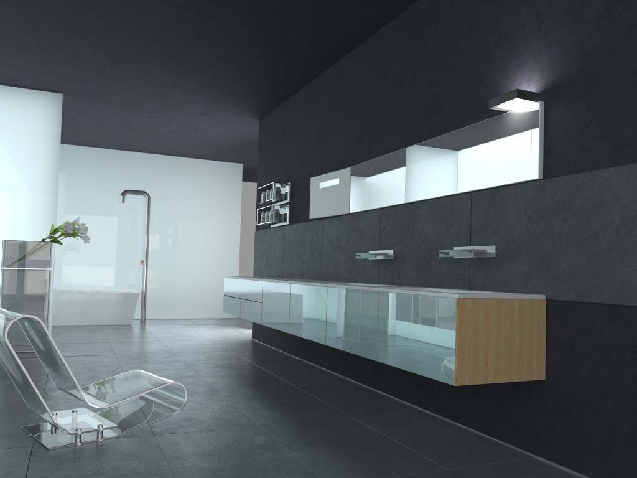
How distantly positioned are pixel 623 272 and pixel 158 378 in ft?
10.8

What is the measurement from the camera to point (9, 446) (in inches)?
141

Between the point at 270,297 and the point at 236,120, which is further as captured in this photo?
the point at 236,120

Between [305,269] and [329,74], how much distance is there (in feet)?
8.37

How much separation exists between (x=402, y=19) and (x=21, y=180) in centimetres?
597

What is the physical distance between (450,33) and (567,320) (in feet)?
8.72

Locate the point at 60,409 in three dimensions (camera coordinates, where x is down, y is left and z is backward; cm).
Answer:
(130, 211, -452)

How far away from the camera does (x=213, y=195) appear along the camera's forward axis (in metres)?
13.2

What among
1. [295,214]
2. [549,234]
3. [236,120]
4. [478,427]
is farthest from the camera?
[236,120]

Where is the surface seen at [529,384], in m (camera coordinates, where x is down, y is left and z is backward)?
(0.91, -1.44, -3.77)

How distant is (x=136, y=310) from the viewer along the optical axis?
12391 millimetres

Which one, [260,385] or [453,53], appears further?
[260,385]

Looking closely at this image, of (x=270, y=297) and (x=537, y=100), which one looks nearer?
(x=537, y=100)

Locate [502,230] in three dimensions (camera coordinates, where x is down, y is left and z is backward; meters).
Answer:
(-0.15, -1.35, -4.04)

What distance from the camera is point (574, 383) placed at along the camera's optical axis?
11.3 ft

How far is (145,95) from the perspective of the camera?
27.5 feet

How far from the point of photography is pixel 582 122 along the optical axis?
347 centimetres

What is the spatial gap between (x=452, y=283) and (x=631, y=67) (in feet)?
6.65

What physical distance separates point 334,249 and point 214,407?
8.40 feet

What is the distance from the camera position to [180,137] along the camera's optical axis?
11040 mm

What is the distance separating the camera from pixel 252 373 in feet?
20.9

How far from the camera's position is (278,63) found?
691 centimetres

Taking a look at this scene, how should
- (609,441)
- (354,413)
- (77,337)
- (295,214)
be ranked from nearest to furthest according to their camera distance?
(609,441) < (354,413) < (295,214) < (77,337)
